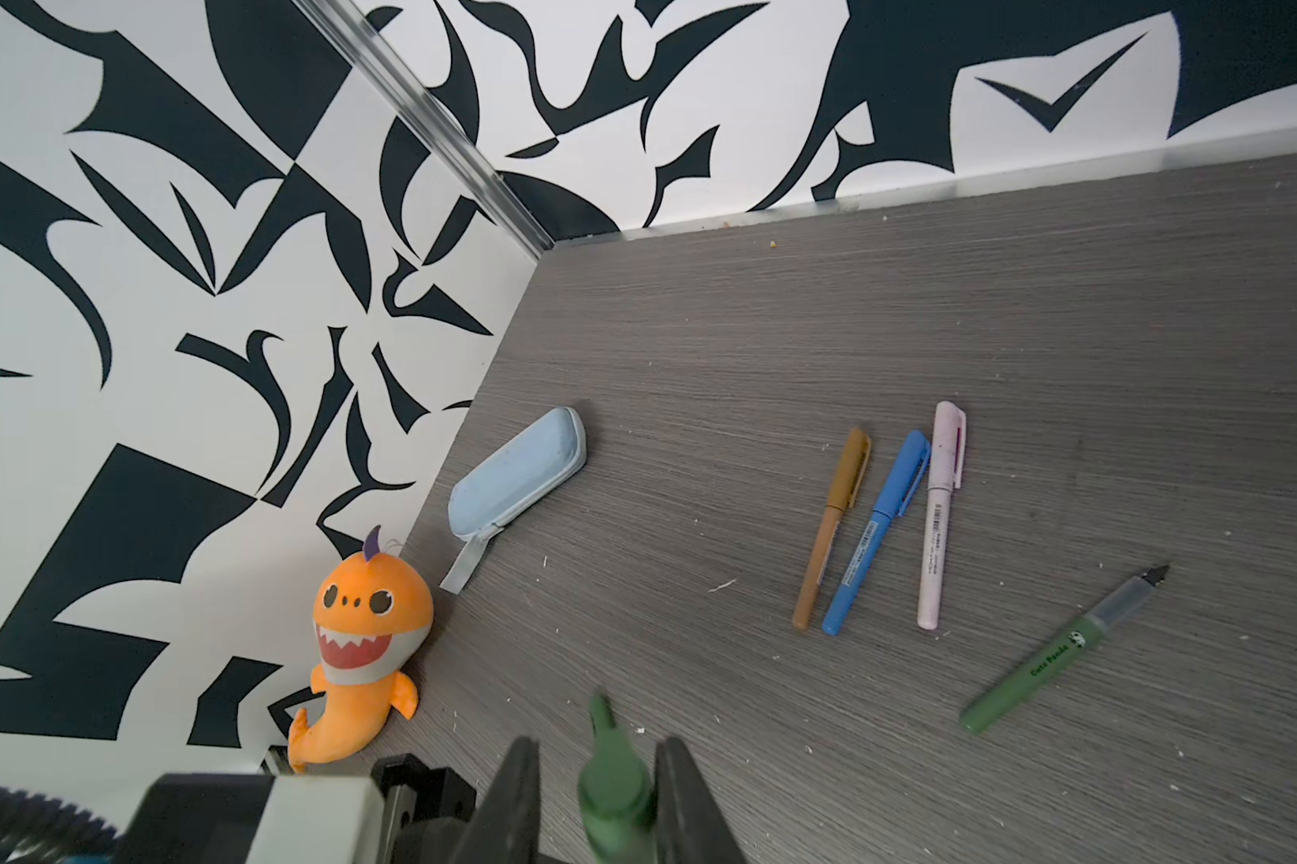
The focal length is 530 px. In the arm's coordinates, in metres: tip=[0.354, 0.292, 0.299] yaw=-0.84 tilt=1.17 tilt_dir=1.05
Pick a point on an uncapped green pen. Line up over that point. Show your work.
Uncapped green pen: at (1065, 648)
Where the gripper would land: (919, 820)
Error right in the image ≈ 0.090 m
Error up in the image ≈ 0.069 m
Image right, in the arm's axes = (cos(yaw), sin(yaw)) = (cos(-0.84), sin(-0.84)) = (0.667, -0.745)
Image up, in the arm's axes = (-sin(yaw), cos(yaw)) = (0.745, 0.667)
Move = error right × image right + error up × image up = 0.090 × (0.667, -0.745) + 0.069 × (0.745, 0.667) = (0.111, -0.021) m
Target = tip + move = (0.354, 0.292) + (0.111, -0.021) = (0.465, 0.271) m
Distance to move = √(0.111² + (-0.021)²) = 0.113 m
Lined up already (within 0.02 m)? 0.113 ≥ 0.02, so no
